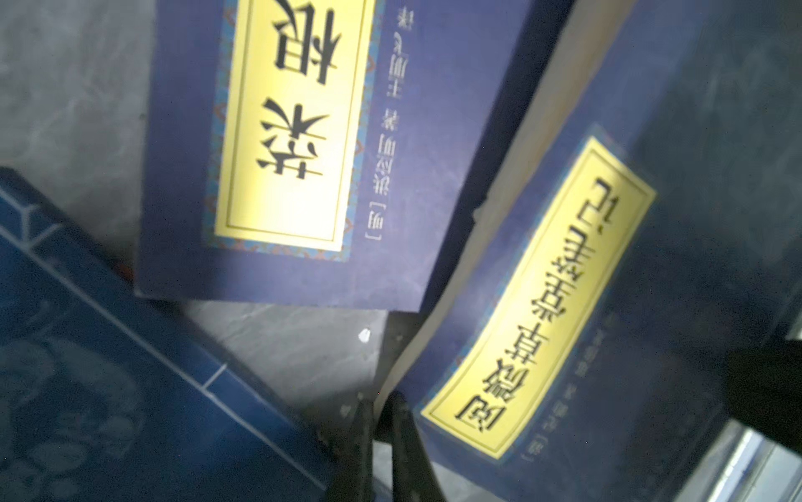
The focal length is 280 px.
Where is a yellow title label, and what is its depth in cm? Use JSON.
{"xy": [486, 403], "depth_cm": 9.0}
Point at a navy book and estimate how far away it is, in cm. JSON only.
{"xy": [335, 117], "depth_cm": 7.0}
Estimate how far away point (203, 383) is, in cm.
7.6
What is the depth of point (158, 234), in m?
0.06
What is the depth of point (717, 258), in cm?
9.1
